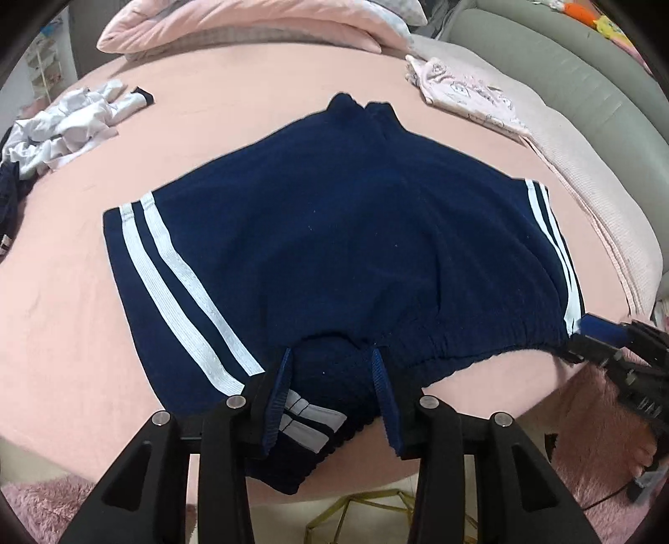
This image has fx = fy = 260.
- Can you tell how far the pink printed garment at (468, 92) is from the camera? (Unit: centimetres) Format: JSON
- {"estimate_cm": 32.3}
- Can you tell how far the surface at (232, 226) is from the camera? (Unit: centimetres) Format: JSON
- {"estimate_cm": 15.0}
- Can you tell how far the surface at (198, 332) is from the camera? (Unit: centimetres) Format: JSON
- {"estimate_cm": 12.1}
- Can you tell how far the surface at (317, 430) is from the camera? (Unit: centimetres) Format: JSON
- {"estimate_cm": 10.7}
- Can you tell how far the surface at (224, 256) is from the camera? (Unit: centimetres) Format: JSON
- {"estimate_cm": 14.1}
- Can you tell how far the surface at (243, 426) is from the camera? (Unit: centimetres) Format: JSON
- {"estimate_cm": 6.6}
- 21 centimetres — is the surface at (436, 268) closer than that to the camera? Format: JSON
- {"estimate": true}
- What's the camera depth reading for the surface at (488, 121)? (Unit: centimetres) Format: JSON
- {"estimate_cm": 32.0}
